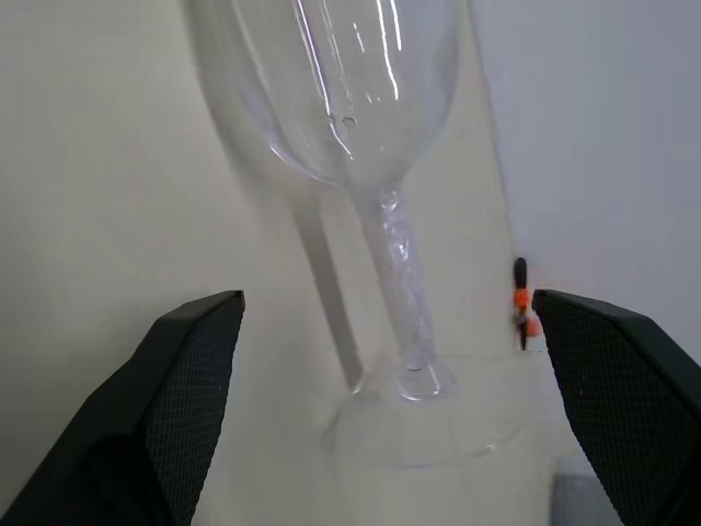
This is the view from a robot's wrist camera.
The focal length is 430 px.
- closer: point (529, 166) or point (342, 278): Point (342, 278).
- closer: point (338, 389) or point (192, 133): Point (192, 133).
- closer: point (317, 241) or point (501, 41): Point (317, 241).
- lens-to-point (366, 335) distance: 0.195 meters.
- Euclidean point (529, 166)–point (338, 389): 0.505 meters.
